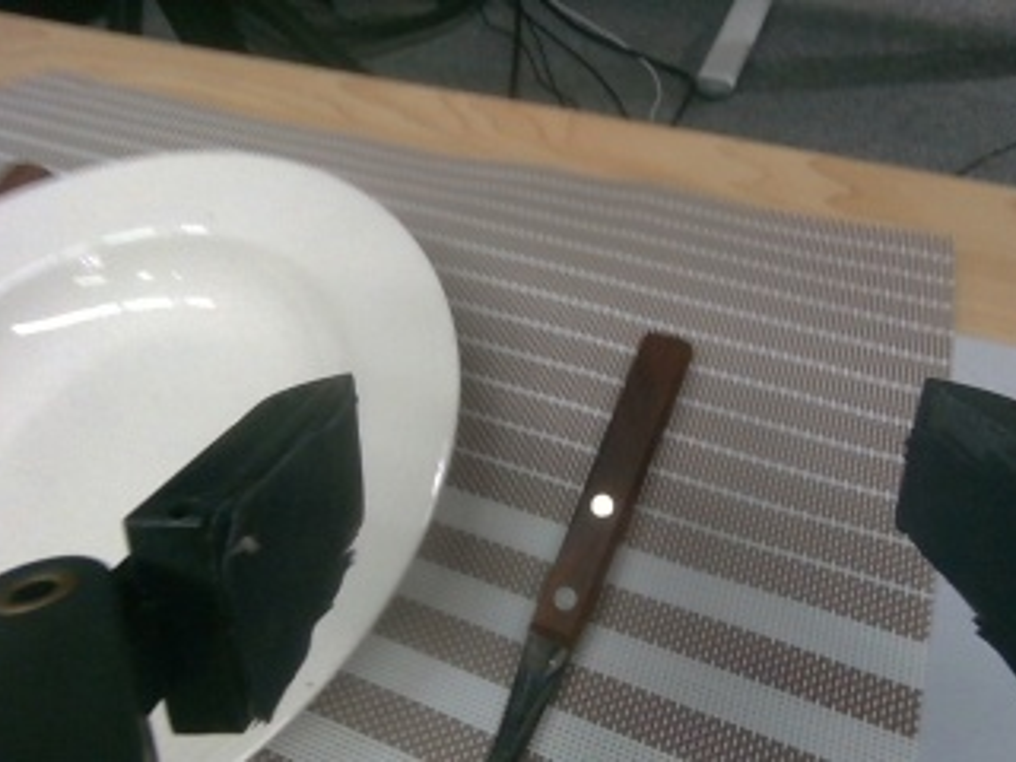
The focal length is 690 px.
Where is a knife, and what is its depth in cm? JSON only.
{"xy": [569, 595], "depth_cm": 18.0}
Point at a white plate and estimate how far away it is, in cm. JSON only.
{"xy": [182, 280], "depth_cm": 23.5}
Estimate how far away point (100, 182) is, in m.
0.238
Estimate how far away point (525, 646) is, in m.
0.175
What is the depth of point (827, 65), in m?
1.290
